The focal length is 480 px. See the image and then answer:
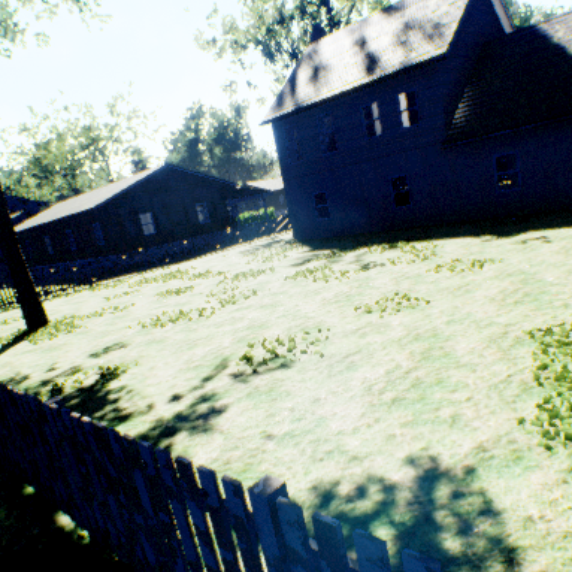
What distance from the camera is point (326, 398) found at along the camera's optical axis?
5894 mm

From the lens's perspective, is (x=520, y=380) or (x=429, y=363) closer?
(x=520, y=380)

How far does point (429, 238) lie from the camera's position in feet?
60.3

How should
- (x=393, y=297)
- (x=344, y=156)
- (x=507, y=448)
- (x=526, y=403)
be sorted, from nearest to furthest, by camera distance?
(x=507, y=448), (x=526, y=403), (x=393, y=297), (x=344, y=156)

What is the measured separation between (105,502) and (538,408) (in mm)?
3955

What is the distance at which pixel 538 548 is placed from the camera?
2.96 metres

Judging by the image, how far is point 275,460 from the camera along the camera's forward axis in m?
4.67

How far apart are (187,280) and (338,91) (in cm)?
1201

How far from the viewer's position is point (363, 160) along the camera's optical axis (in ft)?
79.9

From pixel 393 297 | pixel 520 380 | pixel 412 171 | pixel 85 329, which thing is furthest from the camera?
pixel 412 171

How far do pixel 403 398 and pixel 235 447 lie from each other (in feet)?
6.58

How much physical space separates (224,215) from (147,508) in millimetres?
38273

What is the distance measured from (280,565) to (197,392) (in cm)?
519

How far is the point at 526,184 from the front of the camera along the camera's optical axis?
63.8 ft

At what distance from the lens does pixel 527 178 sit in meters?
19.4

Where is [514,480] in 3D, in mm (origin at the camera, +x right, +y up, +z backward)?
(1800, -1535, -3659)

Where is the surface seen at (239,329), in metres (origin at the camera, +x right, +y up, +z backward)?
(-1.00, -0.95, -10.27)

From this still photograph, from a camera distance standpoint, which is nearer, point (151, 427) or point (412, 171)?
point (151, 427)

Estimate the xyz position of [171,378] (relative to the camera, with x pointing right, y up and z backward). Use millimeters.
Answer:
(-1916, -1557, -7896)

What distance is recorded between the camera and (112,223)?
1315 inches

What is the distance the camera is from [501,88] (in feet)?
68.9

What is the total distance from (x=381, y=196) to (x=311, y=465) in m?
21.1
